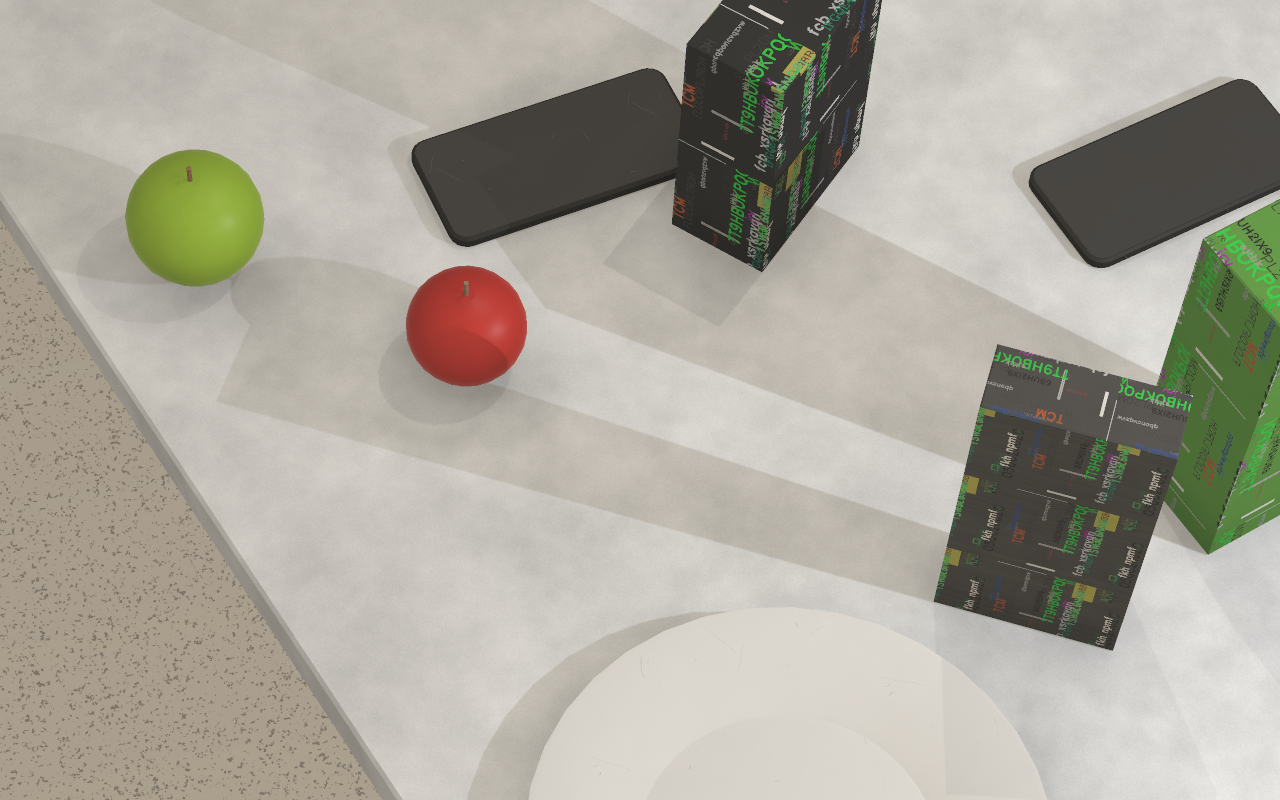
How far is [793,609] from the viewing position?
5.274 feet

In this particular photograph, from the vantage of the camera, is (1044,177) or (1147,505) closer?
(1147,505)

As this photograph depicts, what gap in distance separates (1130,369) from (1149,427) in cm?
24.2

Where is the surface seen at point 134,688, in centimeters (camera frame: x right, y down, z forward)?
(-36.2, 20.7, 231.3)

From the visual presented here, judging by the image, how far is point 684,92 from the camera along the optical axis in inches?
65.25

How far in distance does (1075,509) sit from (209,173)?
48.7cm

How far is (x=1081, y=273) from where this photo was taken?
5.735 ft

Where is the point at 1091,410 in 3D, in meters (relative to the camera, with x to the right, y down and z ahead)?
(0.207, 0.005, 1.481)

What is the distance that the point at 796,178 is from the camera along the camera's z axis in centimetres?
170.7

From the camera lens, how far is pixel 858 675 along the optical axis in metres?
1.595

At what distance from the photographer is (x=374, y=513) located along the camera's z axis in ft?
5.406

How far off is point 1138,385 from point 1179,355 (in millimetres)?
105

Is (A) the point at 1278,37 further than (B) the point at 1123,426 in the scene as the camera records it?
Yes

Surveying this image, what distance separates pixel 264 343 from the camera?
1702 millimetres

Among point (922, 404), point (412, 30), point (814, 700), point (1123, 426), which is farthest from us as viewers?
point (412, 30)

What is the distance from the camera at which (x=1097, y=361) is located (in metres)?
1.717

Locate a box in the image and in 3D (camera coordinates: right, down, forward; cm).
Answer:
[1060,496], at (19.8, 4.5, 152.1)

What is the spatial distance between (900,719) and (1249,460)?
0.699 ft
